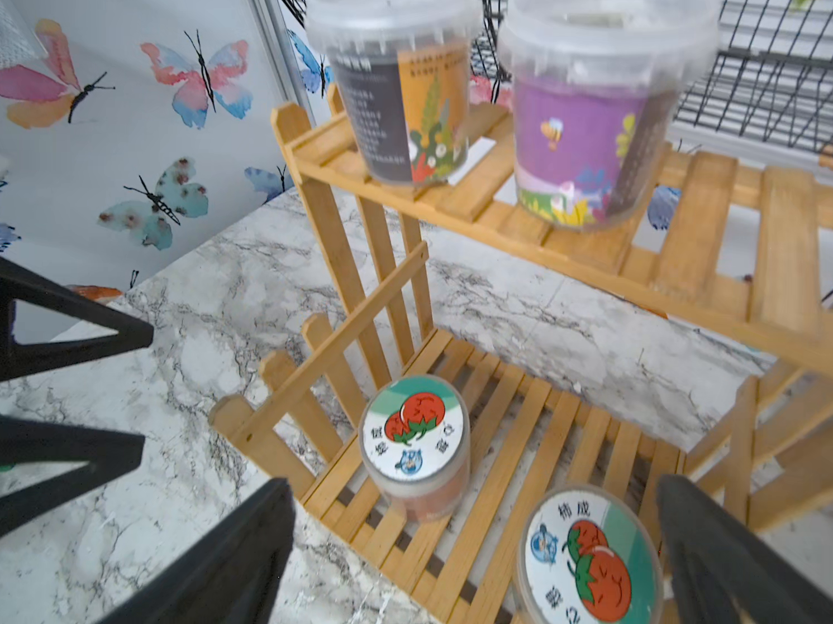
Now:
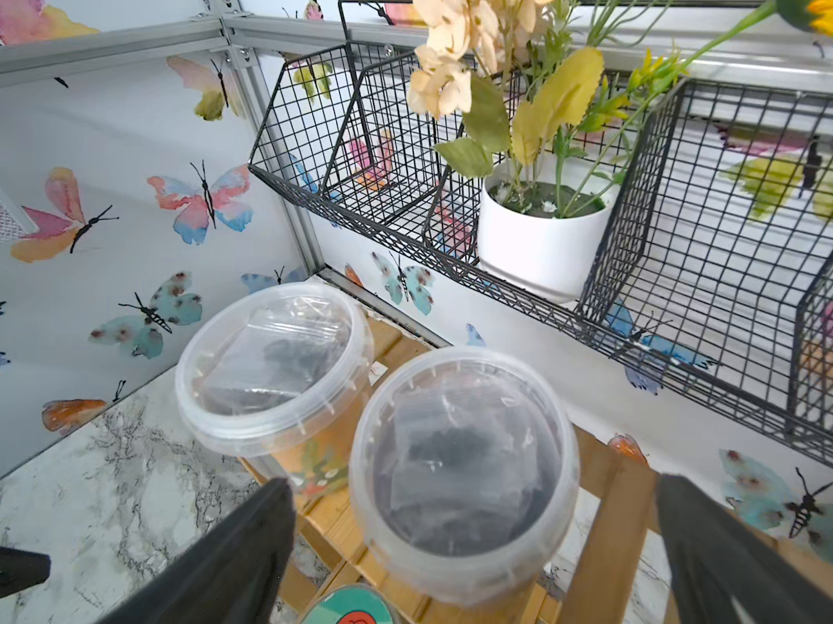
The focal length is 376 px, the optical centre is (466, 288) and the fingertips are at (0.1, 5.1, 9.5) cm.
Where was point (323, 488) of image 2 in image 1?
[431, 171]
